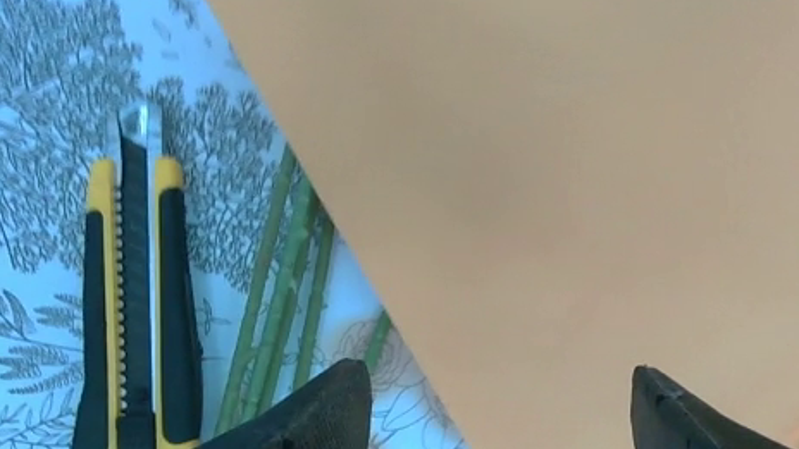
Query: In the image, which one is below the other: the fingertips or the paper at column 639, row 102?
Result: the fingertips
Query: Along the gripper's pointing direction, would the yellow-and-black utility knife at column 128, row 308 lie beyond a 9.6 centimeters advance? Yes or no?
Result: no
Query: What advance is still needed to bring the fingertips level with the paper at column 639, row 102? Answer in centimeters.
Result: 16.4 centimeters
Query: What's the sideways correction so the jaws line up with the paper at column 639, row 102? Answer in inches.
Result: 2.3 inches to the right
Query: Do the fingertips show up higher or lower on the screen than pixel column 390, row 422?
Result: higher
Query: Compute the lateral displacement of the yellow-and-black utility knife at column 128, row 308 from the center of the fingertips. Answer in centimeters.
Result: 12.4 centimeters to the left
